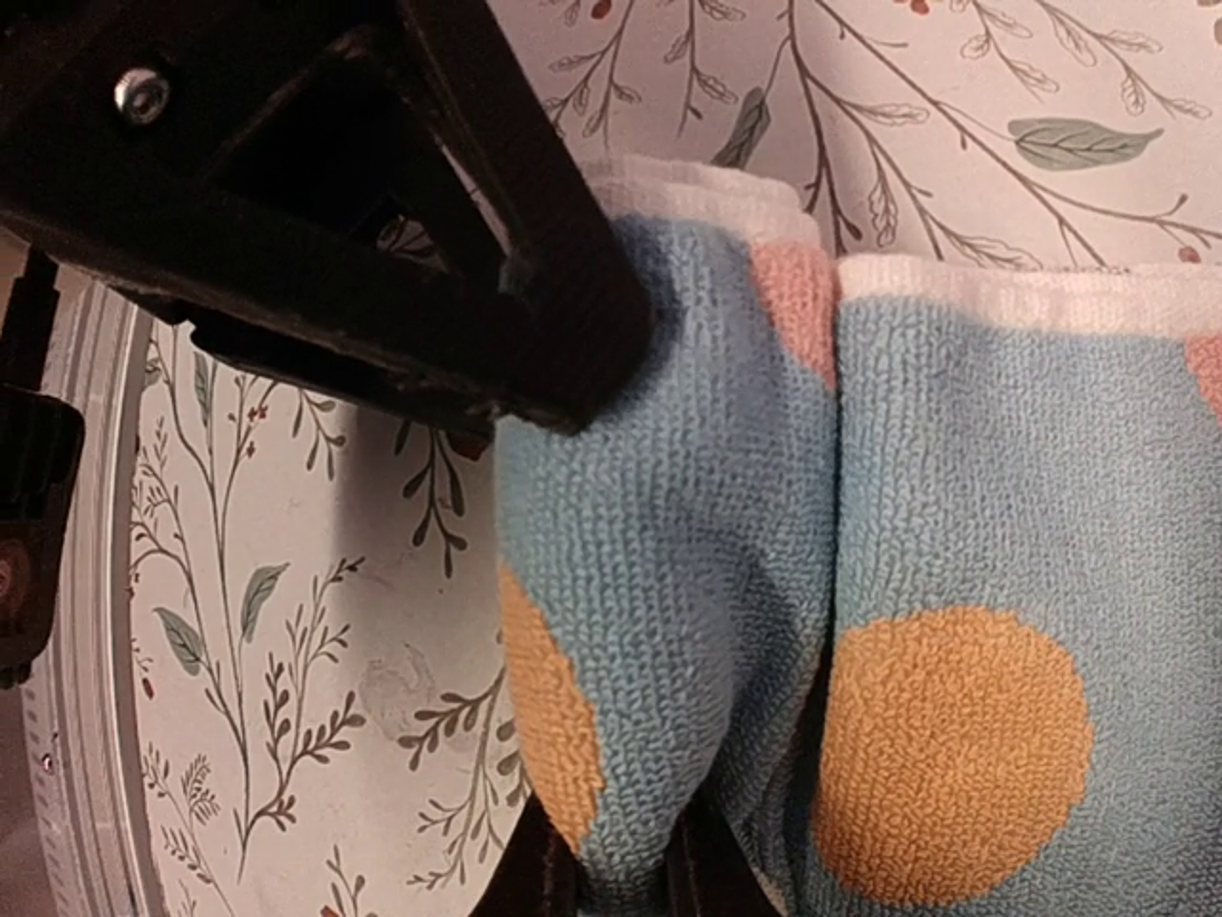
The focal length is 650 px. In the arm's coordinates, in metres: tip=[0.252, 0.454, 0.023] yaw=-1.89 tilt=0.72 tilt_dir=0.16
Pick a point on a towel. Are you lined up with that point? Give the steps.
Towel: at (871, 572)
Where the gripper would land if lowered vertically: (622, 786)
Offset right in the picture ~ 0.038 m
Offset up in the picture ~ 0.032 m
Picture right, in the arm's axes = (cos(yaw), sin(yaw)) = (cos(-1.89), sin(-1.89)) = (-0.314, -0.949)
Picture up, in the arm's axes = (-sin(yaw), cos(yaw)) = (0.949, -0.314)
Move = offset right * picture right + offset up * picture up = 0.038 * (-0.314, -0.949) + 0.032 * (0.949, -0.314) = (0.018, -0.046) m
Goal = tip + move = (0.252, 0.454) + (0.018, -0.046) = (0.270, 0.408) m
Distance to move = sqrt(0.018**2 + (-0.046)**2) = 0.049 m
Lined up (within 0.02 m)? 0.049 >= 0.02, so no
